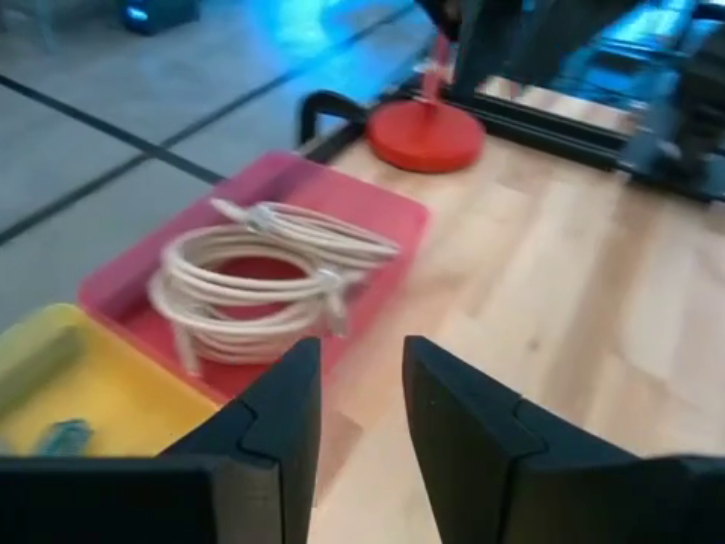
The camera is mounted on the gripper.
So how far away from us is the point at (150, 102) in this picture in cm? Along the camera's viewing axis, the point at (150, 102) is 250.2 centimeters out.
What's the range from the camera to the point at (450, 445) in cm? The point at (450, 445) has a depth from the camera of 7.9 centimeters.
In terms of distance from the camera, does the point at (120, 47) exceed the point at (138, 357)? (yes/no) Yes
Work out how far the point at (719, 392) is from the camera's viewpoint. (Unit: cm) The point at (719, 392) has a depth from the camera of 41.2 centimeters.
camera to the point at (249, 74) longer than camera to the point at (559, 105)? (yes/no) Yes
